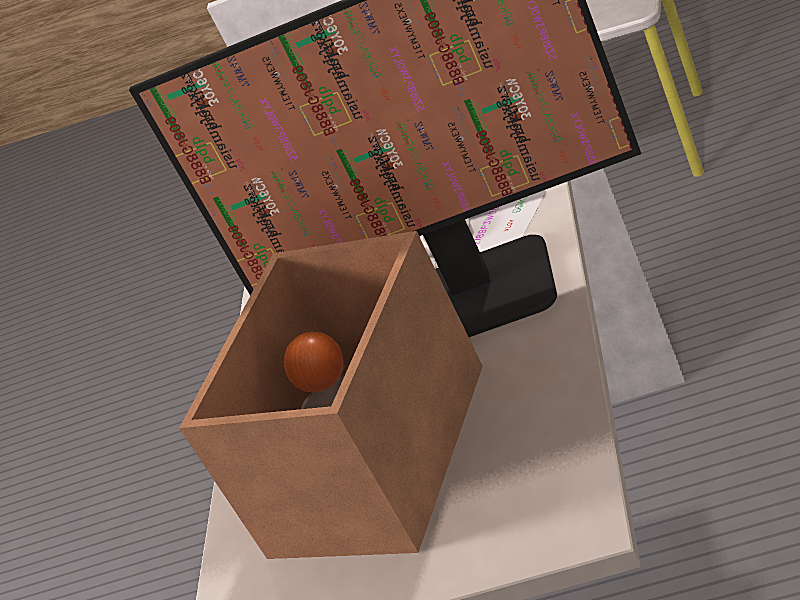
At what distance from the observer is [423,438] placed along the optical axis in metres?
1.62

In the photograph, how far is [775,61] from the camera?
378.8cm

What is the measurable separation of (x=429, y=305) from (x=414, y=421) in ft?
0.49

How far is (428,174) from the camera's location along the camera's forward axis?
1.79 m

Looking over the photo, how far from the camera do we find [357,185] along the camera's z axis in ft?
5.88

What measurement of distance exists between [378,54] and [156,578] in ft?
5.91

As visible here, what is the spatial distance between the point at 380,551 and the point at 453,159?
50.1cm

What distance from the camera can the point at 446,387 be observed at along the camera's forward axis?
168.4 centimetres

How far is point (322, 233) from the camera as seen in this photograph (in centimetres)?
183.2

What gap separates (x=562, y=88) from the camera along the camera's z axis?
1.73 m

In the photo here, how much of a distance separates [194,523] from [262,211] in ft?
5.25

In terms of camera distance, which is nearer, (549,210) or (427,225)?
(427,225)

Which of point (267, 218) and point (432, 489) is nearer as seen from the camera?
point (432, 489)

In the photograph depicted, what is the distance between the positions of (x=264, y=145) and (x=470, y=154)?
25.6cm

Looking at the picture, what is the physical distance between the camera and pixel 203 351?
149.83 inches

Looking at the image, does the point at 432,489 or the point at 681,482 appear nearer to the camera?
the point at 432,489

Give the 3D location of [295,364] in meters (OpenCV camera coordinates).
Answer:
(-0.121, 0.075, 1.645)

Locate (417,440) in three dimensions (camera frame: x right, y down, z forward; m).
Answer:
(0.020, 0.158, 1.603)

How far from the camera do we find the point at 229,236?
1.83 m

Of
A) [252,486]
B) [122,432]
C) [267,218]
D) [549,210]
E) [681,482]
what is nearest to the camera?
[252,486]

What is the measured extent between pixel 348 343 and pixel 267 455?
1.010ft

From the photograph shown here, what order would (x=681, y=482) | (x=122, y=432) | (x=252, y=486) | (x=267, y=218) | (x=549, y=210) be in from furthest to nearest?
1. (x=122, y=432)
2. (x=681, y=482)
3. (x=549, y=210)
4. (x=267, y=218)
5. (x=252, y=486)

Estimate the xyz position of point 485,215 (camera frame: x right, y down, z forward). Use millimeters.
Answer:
(123, -122, 2049)
